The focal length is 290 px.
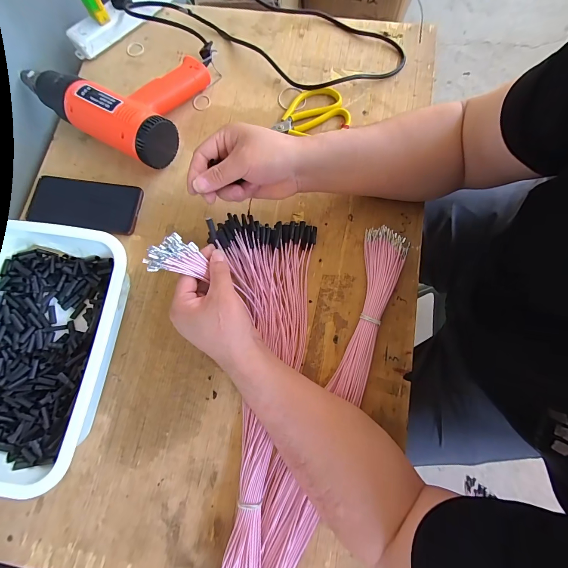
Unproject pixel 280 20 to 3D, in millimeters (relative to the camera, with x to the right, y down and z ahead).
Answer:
(-6, -458, 509)

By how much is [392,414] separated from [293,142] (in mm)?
346

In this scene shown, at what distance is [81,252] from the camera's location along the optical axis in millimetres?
397

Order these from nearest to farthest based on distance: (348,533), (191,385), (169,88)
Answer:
(348,533) < (191,385) < (169,88)

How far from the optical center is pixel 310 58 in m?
0.493

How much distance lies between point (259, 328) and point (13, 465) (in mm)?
307

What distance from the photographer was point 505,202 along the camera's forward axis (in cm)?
45.7

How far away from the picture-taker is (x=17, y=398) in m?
0.360

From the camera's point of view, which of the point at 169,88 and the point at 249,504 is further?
the point at 169,88

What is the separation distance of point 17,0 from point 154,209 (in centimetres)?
39.3

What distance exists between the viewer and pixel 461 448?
16.85 inches

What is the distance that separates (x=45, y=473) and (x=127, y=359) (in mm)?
137

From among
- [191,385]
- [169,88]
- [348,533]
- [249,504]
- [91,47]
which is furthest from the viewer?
[91,47]

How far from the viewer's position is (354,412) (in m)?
0.320

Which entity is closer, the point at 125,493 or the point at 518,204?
the point at 125,493

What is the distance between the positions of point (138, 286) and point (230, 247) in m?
0.147

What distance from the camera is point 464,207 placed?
0.478 meters

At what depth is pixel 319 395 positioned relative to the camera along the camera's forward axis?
315mm

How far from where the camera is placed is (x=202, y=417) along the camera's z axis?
1.222ft

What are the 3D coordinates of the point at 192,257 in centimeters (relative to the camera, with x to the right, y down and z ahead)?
(-10.2, -3.0, 32.6)

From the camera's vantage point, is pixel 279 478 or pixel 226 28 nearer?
pixel 279 478

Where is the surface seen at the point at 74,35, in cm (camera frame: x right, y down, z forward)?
(-34.7, -41.2, 48.4)

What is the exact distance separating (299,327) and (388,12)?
1496 mm
